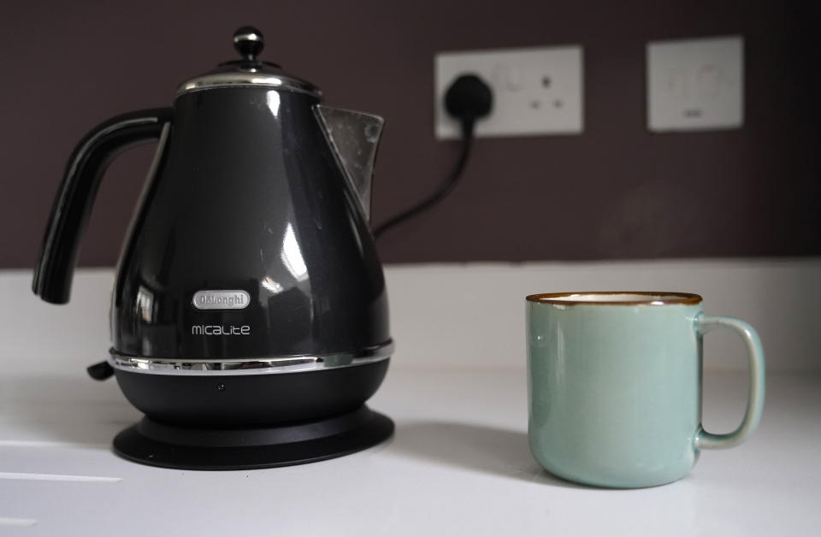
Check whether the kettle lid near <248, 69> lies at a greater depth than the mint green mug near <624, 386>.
Yes
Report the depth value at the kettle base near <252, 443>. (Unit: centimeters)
From the viewpoint of this photo, the kettle base near <252, 443> is 63.7 centimeters away.
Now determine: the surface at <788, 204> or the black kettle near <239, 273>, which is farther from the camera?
Of the surface at <788, 204> and the black kettle near <239, 273>, the one sitting further away is the surface at <788, 204>.
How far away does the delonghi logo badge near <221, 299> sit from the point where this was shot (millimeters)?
Measured from the camera, the delonghi logo badge near <221, 299> is 617 millimeters away.
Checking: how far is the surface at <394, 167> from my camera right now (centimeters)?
The surface at <394, 167> lies at roughly 98.0 centimeters from the camera.
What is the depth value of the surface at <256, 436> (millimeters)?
The surface at <256, 436> appears at a camera distance of 639 millimeters.
